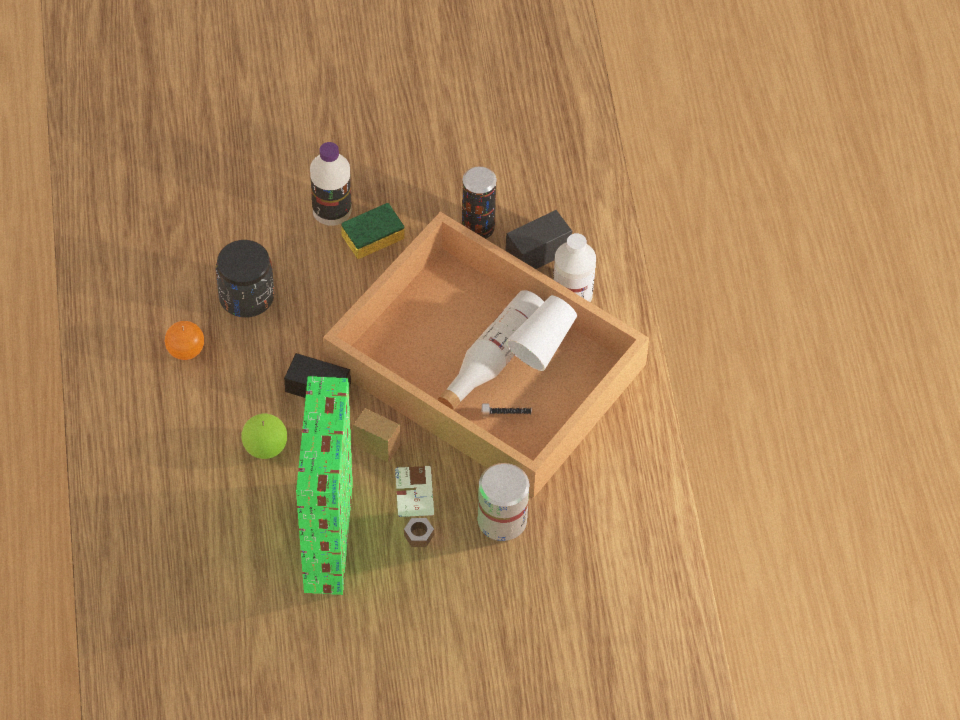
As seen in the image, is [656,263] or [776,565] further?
[656,263]

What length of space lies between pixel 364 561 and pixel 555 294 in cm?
53.0

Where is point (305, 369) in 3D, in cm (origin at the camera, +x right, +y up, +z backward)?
(-26.7, -1.5, -410.5)

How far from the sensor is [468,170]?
4208 millimetres

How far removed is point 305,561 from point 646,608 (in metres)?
0.507

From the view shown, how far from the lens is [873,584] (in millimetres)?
4978

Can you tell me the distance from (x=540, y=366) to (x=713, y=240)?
1.370 meters

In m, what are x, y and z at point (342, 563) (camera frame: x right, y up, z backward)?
(-0.200, -0.296, -3.891)

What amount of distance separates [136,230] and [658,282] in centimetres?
138.9

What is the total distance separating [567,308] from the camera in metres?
4.097

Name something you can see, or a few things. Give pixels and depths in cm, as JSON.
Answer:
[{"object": "nut", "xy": [418, 525], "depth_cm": 399.5}, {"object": "box", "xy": [538, 239], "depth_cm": 422.6}]

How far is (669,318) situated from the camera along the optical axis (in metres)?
5.299

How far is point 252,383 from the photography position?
4140 millimetres

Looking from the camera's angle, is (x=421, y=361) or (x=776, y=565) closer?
(x=421, y=361)

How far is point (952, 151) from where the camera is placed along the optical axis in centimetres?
554.3

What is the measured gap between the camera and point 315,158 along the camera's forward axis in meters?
4.233

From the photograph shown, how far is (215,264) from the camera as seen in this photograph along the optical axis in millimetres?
4263

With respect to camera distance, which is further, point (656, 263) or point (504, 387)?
point (656, 263)
